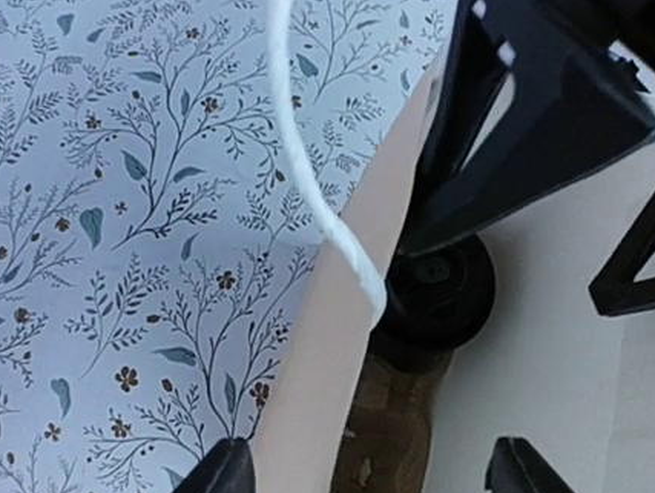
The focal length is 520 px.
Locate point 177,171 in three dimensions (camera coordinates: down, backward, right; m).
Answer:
(-0.060, -0.415, -0.124)

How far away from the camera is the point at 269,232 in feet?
1.358

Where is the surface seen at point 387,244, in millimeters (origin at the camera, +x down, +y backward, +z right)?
(0, -139, 16)

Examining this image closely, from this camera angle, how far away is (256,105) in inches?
18.01

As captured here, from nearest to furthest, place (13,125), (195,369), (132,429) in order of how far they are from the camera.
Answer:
(132,429) < (195,369) < (13,125)

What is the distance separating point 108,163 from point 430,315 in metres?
0.288

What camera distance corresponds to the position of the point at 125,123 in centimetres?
42.0

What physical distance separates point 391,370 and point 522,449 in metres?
0.264

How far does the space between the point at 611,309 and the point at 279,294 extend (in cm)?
26.6

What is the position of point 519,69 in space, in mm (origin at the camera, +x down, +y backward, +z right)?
(-31, -85, 34)

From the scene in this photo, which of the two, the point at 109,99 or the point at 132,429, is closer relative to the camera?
the point at 132,429

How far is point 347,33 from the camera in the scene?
518 millimetres

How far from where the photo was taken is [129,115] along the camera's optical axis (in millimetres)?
425

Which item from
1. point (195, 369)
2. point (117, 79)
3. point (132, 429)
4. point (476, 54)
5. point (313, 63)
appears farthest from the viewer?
point (313, 63)

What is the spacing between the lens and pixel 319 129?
1.519ft

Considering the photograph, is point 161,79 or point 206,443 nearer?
point 206,443

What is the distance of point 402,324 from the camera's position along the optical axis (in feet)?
0.892

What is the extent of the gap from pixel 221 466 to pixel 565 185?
8.3 centimetres

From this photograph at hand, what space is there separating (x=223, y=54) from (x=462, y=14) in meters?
0.403

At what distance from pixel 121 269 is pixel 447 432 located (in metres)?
0.257

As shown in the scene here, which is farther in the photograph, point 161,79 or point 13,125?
point 161,79

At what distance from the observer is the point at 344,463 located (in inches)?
13.65

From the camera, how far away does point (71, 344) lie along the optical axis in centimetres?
34.5
